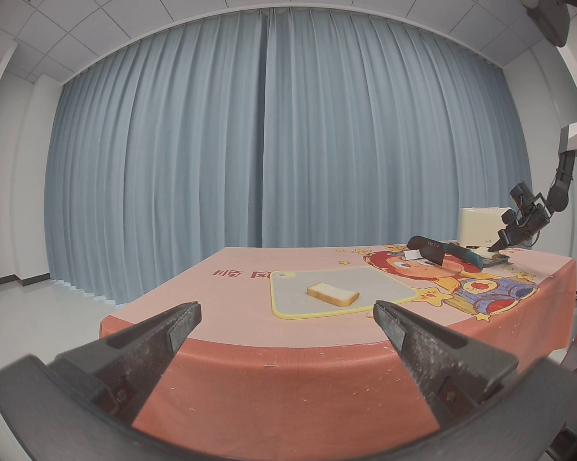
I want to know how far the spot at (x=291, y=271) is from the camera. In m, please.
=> 0.461 m from the camera.
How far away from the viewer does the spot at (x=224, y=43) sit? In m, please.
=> Looks like 1.092 m.
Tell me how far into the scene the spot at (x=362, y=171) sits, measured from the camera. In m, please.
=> Depth: 1.198 m.
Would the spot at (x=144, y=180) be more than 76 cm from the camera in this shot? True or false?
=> true
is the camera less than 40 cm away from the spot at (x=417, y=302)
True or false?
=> true
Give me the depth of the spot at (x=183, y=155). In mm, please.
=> The spot at (x=183, y=155) sits about 1207 mm away.
